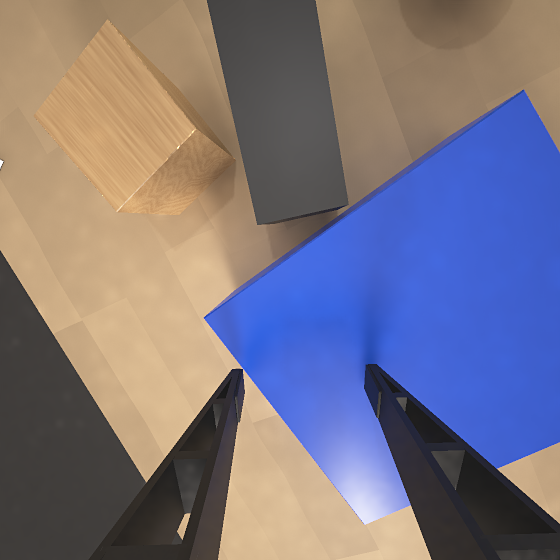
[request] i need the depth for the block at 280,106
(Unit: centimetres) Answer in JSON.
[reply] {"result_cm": 13.1}
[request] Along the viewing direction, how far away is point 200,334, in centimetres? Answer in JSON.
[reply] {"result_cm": 23.4}
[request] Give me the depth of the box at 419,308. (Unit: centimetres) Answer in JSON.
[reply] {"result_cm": 14.2}
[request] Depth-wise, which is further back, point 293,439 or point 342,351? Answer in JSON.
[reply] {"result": "point 293,439"}
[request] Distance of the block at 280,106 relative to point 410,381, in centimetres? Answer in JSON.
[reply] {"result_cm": 15.7}
